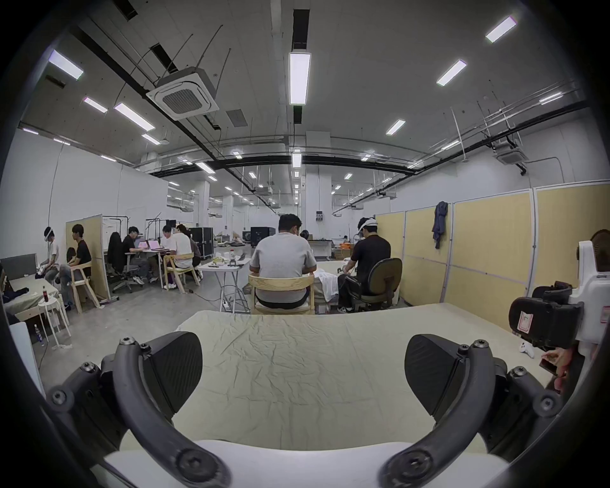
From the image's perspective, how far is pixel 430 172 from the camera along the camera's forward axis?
620.9cm

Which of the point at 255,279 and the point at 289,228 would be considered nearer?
the point at 255,279

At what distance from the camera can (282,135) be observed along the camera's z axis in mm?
6426

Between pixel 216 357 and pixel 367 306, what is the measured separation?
173.8 cm

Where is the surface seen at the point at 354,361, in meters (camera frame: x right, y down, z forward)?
(0.218, 0.521, 0.680)

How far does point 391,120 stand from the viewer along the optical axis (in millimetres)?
5049

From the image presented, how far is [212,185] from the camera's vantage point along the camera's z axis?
7259 millimetres

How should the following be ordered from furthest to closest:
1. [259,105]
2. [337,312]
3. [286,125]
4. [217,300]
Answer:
[286,125], [259,105], [217,300], [337,312]

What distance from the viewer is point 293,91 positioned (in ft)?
7.408

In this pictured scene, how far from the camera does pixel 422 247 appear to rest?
6.687ft

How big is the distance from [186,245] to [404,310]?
337.0 centimetres

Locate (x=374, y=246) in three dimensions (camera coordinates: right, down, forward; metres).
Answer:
(0.706, 0.016, 1.750)

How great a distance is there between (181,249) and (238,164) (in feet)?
14.839

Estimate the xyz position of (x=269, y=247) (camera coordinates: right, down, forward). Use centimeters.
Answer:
(-29.3, 2.0, 144.8)

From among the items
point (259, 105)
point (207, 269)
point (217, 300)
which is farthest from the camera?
point (259, 105)

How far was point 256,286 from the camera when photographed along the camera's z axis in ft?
4.342

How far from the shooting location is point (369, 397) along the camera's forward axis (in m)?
0.460

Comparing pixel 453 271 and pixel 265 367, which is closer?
pixel 265 367

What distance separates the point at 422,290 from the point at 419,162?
6.759 metres

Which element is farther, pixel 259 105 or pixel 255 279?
pixel 259 105

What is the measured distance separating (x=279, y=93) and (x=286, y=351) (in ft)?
19.435

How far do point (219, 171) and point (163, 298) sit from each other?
6.018m

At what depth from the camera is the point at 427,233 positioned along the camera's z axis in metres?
1.950
